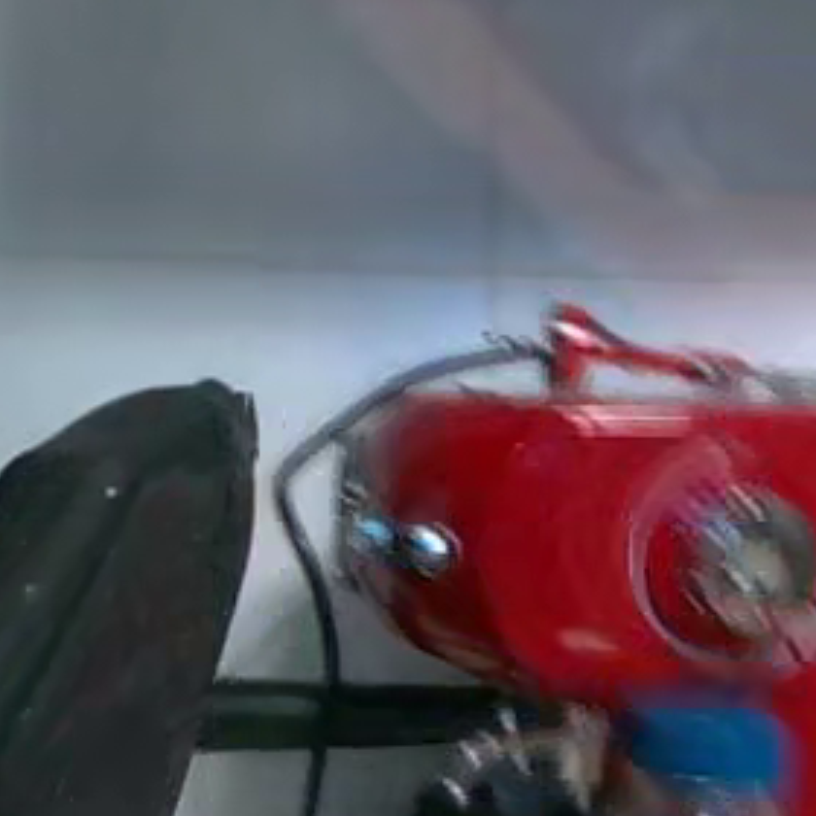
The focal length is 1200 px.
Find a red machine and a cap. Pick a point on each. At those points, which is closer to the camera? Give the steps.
Red machine: at (730, 528), depth ~ 40.7 cm
Cap: at (730, 747), depth ~ 25.1 cm
Comparison: 25.1 < 40.7
Closer to the camera: cap
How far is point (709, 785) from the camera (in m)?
0.25
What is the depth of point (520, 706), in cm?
48.2
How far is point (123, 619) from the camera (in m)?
0.07
